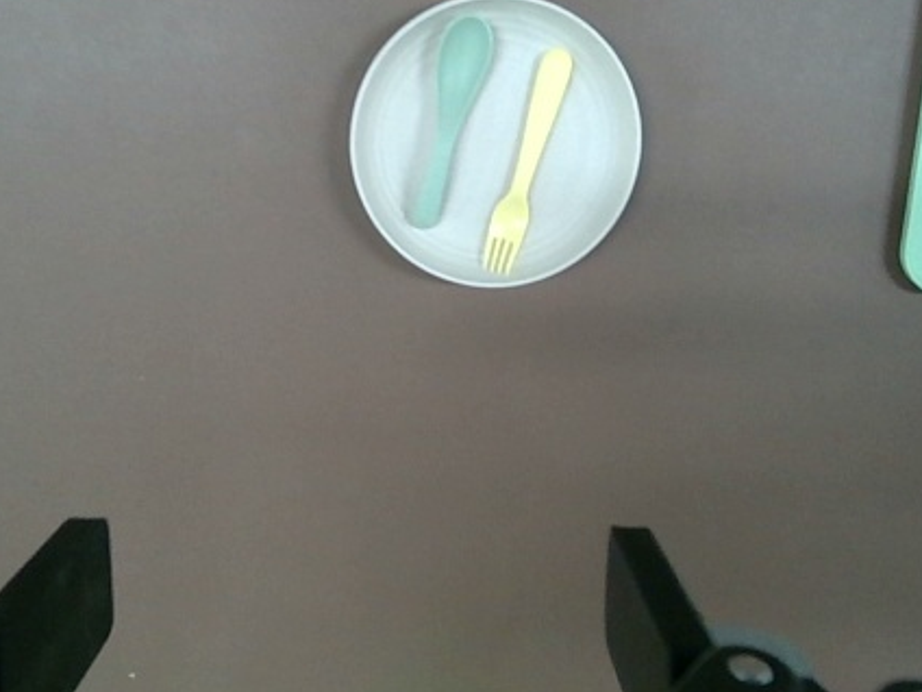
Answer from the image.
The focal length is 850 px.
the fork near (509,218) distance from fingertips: 44.8 centimetres
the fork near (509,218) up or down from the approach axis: up
